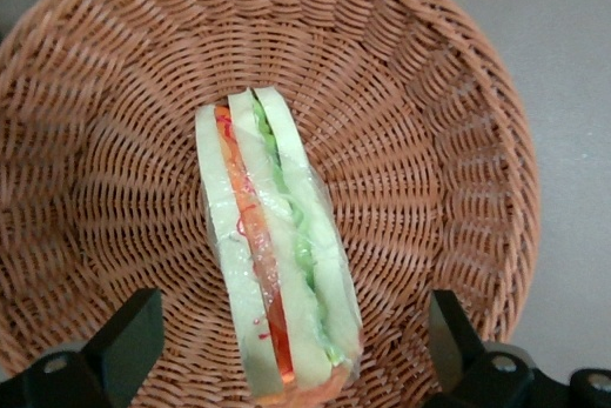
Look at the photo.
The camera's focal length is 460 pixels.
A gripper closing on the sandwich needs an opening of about 50 millimetres.
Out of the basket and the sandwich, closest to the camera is the sandwich.
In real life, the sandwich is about 149 millimetres long.
